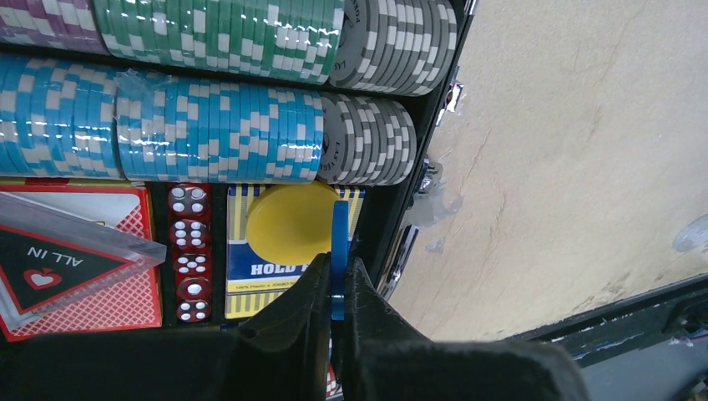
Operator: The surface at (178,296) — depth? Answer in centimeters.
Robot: ~18.9 centimeters
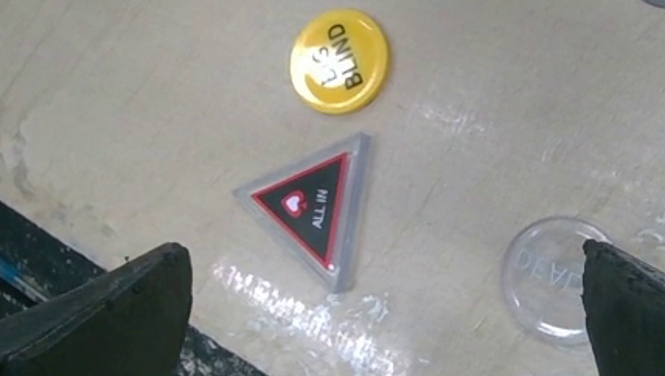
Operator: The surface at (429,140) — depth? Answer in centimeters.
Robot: ~29.5 centimeters
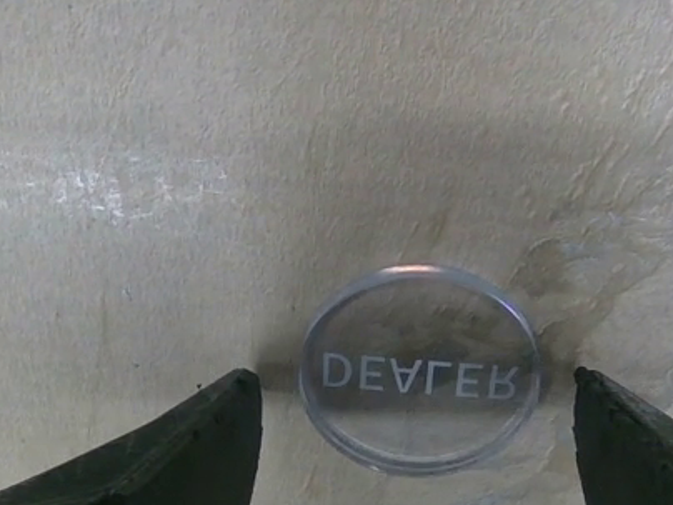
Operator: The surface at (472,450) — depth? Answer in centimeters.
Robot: ~16.0 centimeters
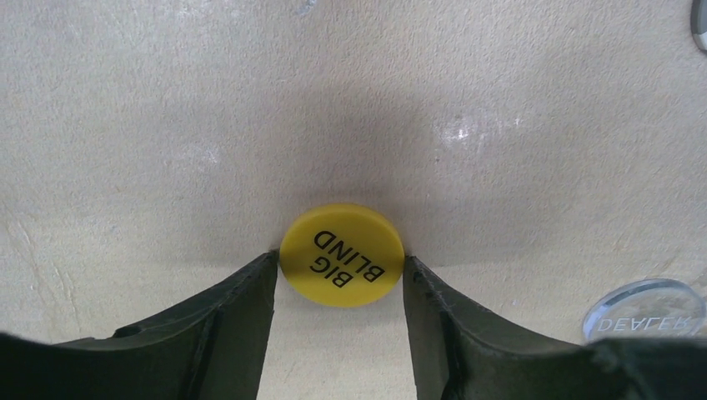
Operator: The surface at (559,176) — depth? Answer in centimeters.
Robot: ~13.0 centimeters
